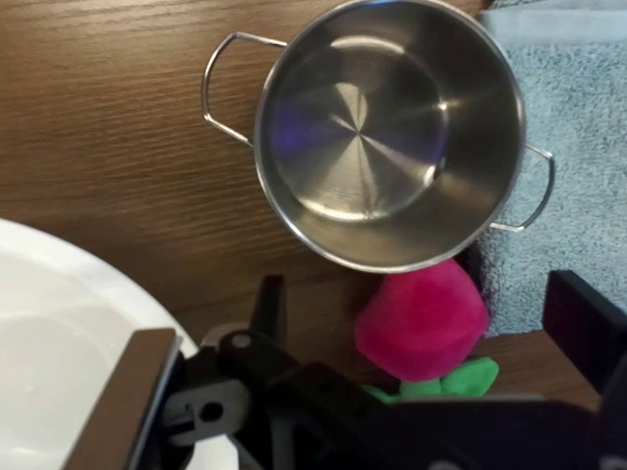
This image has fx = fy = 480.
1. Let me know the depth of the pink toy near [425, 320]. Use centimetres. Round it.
21 cm
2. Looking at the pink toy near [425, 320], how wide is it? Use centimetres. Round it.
5 cm
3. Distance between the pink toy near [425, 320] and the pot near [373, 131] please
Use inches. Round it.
4 in
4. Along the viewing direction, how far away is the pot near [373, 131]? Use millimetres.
228 mm
